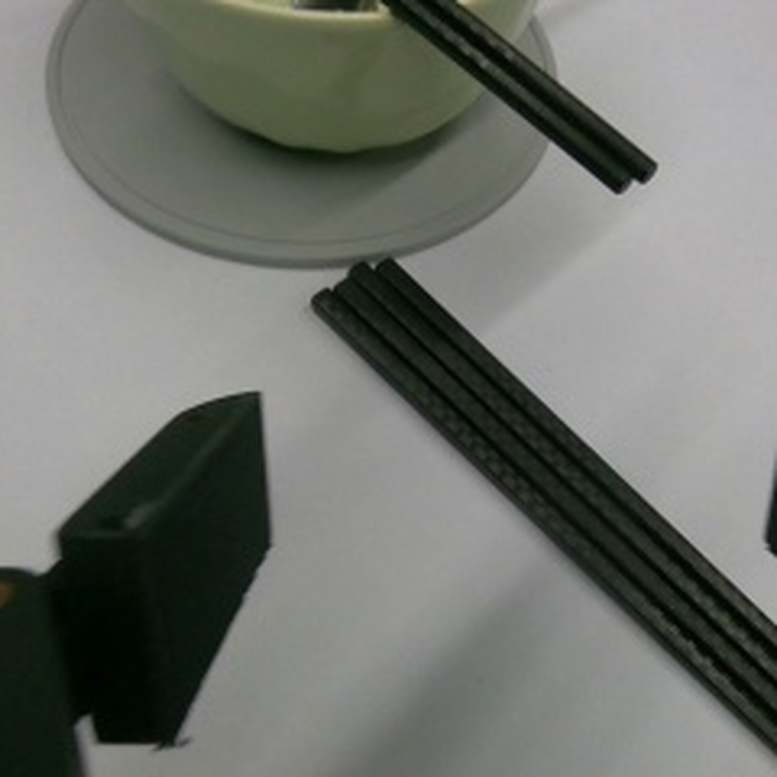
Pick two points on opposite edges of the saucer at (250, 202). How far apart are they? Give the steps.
Physical size ≈ 13.6 cm
Edges: (48, 97), (491, 210)
Size in pixels = sqrt((491 - 48)^2 + (210 - 97)^2) = 457 px
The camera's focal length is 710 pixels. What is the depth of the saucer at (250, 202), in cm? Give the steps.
Depth = focal length * physical size / size in pixels = 710 * 13.6 / 457 = 21.1 cm
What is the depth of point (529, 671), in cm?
15.6
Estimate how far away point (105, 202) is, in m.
0.198
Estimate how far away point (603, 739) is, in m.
0.151
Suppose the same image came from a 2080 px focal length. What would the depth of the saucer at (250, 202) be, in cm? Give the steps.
Depth = focal length * physical size / size in pixels = 2080 * 13.6 / 457 = 61.9 cm
